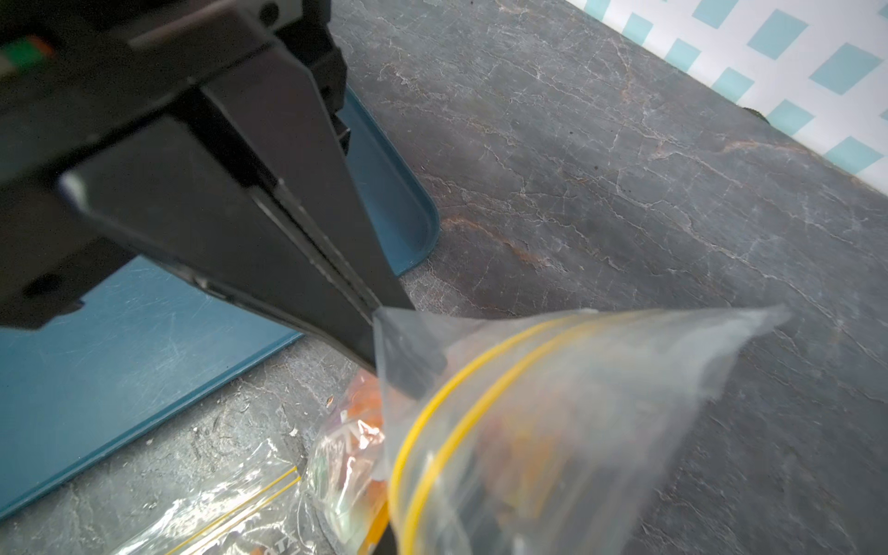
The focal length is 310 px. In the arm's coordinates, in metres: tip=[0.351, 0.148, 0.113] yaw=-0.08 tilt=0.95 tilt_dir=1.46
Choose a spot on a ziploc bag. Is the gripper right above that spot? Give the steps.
Ziploc bag: at (248, 513)
Where the gripper would land: (431, 446)
Error right in the picture: about -0.100 m
Error up in the picture: about -0.031 m
Picture right, in the arm's axes = (cos(yaw), sin(yaw)) = (cos(-0.08), sin(-0.08)) = (0.997, -0.080)
Picture up, in the arm's axes = (-sin(yaw), cos(yaw)) = (0.080, 0.997)
Move = error right * picture right + error up * picture up = -0.100 * (0.997, -0.080) + (-0.031) * (0.080, 0.997) = (-0.102, -0.023) m
New position = tip + move = (0.351, 0.148) + (-0.102, -0.023) = (0.249, 0.125) m
Distance to move = sqrt((-0.102)^2 + (-0.023)^2) = 0.105 m
Lined up (within 0.02 m)? 0.105 >= 0.02, so no
